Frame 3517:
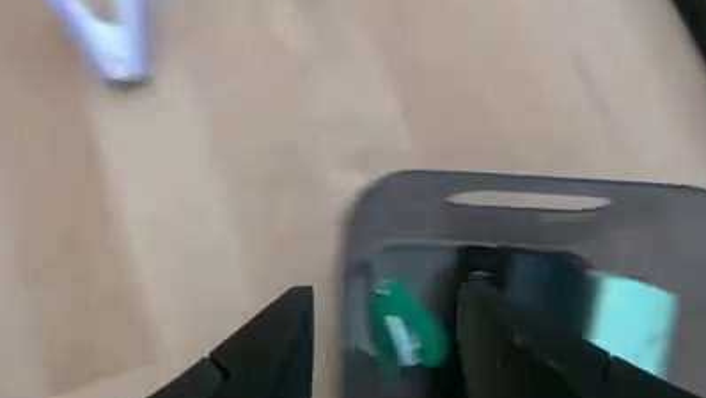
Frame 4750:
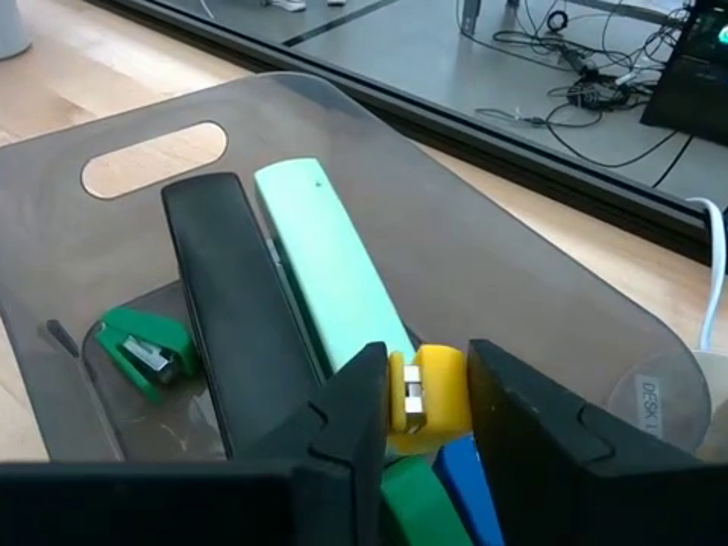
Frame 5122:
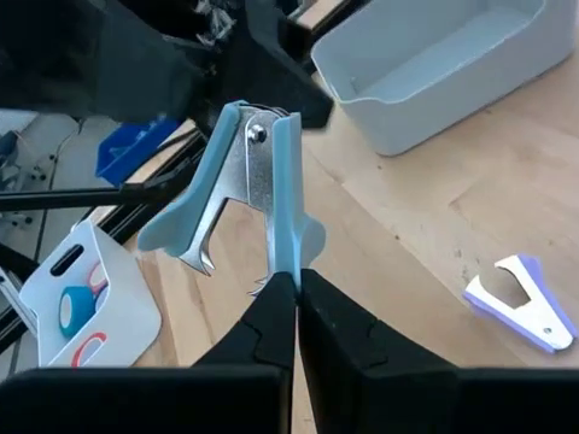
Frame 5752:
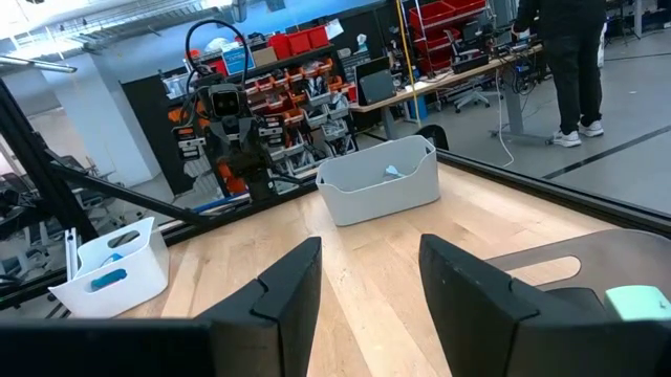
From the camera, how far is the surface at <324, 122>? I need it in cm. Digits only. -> 231.7
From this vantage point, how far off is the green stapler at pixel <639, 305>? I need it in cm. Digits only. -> 19.9
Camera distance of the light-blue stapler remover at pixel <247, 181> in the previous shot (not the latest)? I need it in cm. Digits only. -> 10.0
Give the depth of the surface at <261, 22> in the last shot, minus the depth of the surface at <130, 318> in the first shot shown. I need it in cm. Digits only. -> 391.5
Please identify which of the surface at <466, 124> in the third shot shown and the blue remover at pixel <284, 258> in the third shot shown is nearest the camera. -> blue remover at pixel <284, 258> in the third shot shown
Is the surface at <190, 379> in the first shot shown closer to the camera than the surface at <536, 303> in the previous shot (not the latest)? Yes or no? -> Yes
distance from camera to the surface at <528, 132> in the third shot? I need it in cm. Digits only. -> 31.9
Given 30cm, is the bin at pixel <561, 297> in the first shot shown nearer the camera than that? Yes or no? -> Yes
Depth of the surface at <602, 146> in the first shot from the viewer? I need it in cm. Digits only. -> 28.4
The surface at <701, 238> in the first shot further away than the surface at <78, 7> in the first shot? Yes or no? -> No
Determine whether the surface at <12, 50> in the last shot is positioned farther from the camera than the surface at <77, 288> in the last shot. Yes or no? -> Yes
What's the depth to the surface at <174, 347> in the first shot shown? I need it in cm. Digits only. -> 24.2
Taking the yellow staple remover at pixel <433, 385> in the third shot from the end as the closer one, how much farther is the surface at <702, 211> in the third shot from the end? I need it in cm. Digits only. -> 15.1
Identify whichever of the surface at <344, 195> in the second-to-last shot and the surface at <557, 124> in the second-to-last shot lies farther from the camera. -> surface at <344, 195> in the second-to-last shot
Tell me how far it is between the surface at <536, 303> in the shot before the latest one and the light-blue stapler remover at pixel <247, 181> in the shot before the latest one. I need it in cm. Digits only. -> 21.1
